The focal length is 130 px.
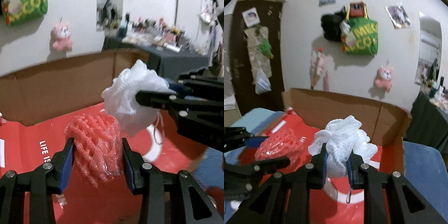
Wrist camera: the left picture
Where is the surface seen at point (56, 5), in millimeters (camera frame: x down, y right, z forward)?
(-834, -400, 672)

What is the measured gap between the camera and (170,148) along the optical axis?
9.78 inches

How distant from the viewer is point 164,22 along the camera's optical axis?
4.148ft

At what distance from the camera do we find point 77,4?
0.75 m

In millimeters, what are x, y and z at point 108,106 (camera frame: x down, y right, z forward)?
(-6, -4, 161)

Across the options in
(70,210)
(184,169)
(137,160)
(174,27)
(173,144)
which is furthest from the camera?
(174,27)

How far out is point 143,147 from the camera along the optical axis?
247 mm

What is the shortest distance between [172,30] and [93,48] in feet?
3.77

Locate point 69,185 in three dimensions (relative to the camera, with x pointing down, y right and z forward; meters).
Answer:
(0.120, -0.065, 0.175)

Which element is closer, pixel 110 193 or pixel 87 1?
pixel 110 193

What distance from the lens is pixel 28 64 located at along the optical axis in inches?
33.52

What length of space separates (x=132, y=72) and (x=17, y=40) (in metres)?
1.03

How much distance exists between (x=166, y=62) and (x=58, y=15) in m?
0.89

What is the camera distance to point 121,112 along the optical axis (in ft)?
0.48

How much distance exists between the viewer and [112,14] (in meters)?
0.96

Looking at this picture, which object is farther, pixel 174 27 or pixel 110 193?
pixel 174 27

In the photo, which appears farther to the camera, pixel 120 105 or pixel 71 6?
pixel 71 6

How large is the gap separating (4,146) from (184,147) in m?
0.36

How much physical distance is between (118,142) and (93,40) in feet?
3.92

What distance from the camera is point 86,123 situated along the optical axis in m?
0.11

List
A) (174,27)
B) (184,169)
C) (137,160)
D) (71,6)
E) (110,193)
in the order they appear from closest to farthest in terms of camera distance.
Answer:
(137,160), (110,193), (184,169), (71,6), (174,27)

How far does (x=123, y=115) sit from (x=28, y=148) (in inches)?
7.80

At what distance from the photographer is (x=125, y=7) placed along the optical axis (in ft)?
3.20
